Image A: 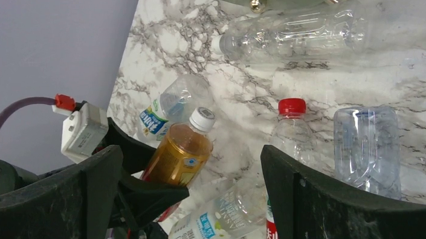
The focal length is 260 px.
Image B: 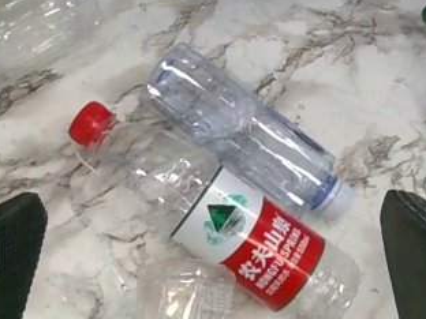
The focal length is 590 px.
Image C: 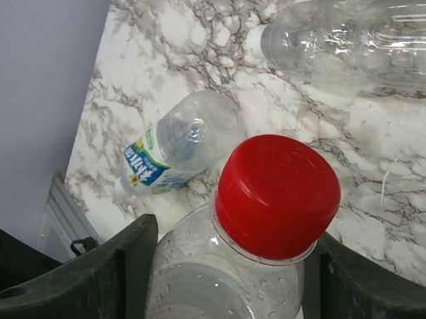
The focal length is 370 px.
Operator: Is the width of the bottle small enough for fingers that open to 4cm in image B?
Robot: No
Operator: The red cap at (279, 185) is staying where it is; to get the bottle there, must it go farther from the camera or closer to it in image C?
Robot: Closer
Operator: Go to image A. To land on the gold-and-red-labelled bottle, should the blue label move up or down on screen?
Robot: Up
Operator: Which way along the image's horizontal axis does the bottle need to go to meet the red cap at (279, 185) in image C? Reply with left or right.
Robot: Right
